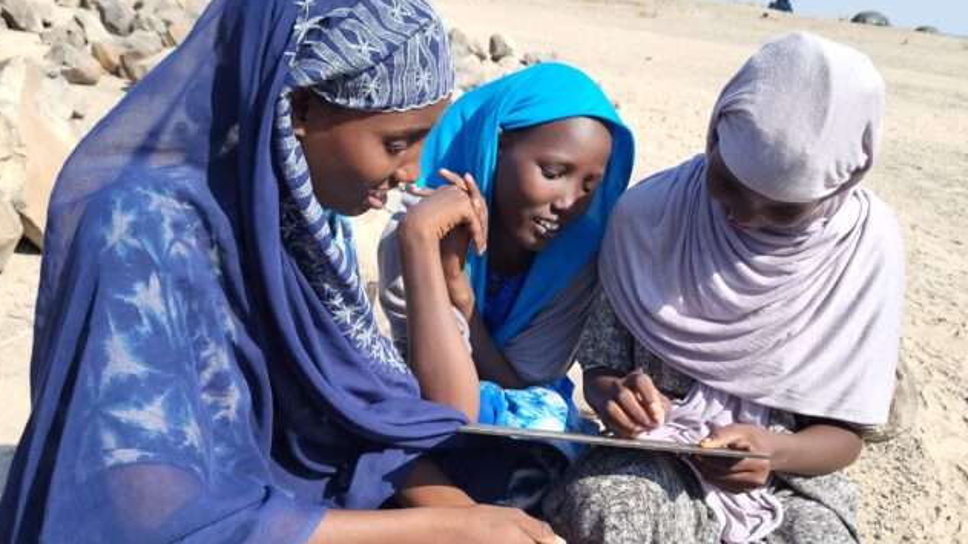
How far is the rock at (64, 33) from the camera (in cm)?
761.1
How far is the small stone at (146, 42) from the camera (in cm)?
773.4
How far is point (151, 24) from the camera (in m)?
8.594
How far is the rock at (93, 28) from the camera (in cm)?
799.2
